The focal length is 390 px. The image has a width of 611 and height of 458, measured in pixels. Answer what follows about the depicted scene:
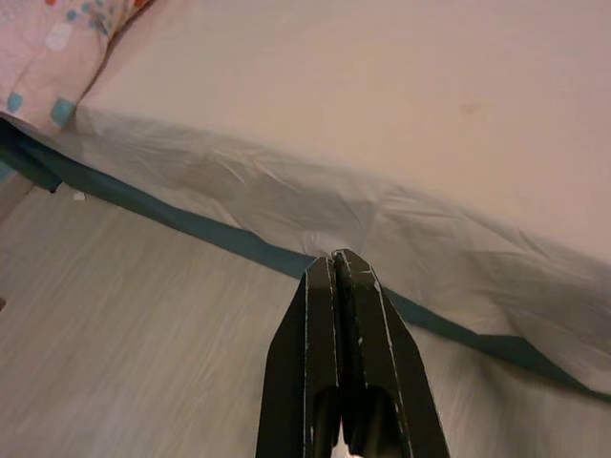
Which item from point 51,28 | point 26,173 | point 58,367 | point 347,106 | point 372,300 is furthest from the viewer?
point 26,173

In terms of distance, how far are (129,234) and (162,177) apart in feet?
1.24

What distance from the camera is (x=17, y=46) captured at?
1.865ft

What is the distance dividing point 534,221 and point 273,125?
0.32 meters

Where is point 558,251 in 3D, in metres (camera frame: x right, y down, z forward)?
(0.243, 0.023, 0.385)

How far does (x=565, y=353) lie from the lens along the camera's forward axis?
482 mm

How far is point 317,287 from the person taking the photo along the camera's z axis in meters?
0.09

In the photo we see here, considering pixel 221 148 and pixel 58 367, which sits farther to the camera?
pixel 58 367

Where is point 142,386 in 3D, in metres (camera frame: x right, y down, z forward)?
(-0.338, 0.320, 0.789)

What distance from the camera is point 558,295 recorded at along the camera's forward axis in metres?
0.41

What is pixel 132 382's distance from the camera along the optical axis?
0.80 meters

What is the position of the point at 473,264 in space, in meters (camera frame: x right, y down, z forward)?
(0.180, 0.040, 0.435)

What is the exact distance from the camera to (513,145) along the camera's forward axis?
0.44 meters

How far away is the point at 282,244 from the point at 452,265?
0.28 meters

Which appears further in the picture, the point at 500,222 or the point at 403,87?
the point at 403,87

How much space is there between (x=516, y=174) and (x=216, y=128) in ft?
1.19

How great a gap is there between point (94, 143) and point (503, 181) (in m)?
0.63

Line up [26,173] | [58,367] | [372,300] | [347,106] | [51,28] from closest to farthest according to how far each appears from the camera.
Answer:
[372,300], [347,106], [51,28], [58,367], [26,173]

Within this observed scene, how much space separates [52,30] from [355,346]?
714 millimetres

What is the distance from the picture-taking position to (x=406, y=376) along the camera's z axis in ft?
0.22

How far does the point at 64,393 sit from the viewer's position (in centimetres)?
80.5

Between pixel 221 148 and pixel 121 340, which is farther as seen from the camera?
pixel 121 340

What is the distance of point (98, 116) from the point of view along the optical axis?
1.969ft
